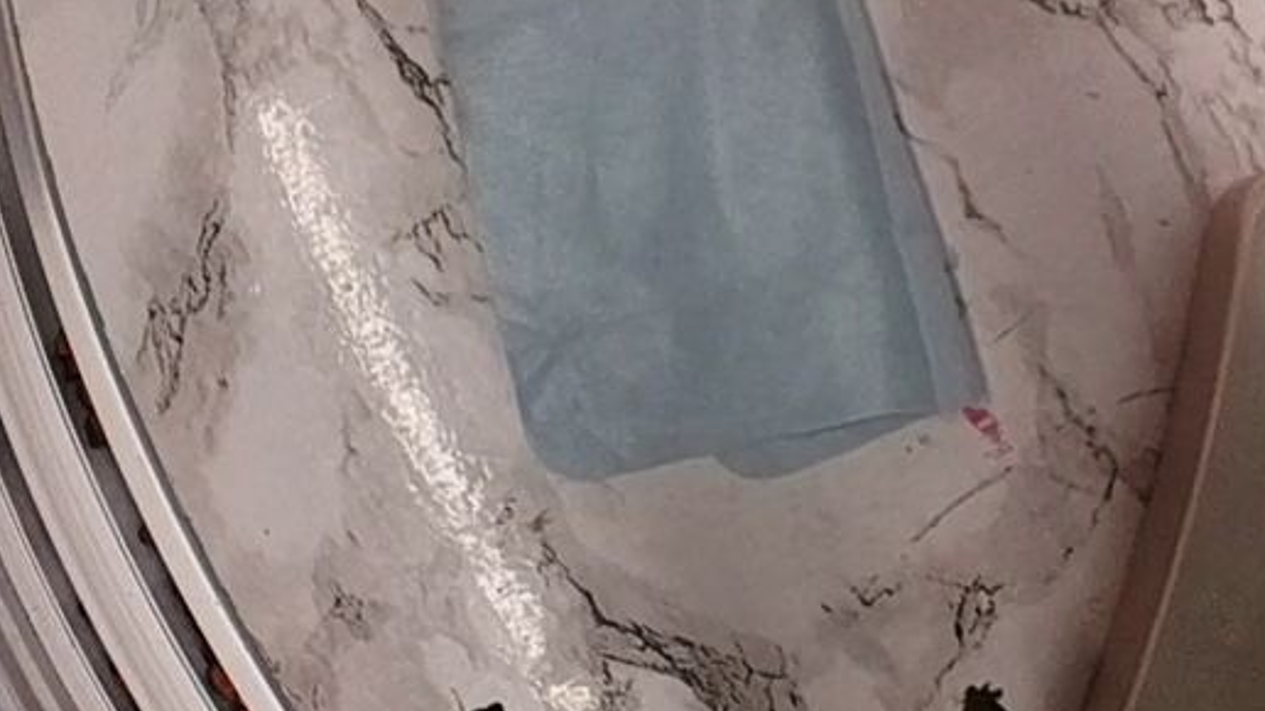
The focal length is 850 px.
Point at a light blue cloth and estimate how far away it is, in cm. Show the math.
Pixel: (712, 243)
Edges: (471, 171), (880, 69)
Size in the image = √((880 − 471)² + (171 − 69)²) = 422 px
Physical size ≈ 7.6 cm
Depth = focal length × physical size ÷ size in the image = 850 × 7.6 ÷ 422 = 15.3 cm
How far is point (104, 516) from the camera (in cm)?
14.4
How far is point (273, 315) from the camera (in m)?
0.14
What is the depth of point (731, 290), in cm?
14.7
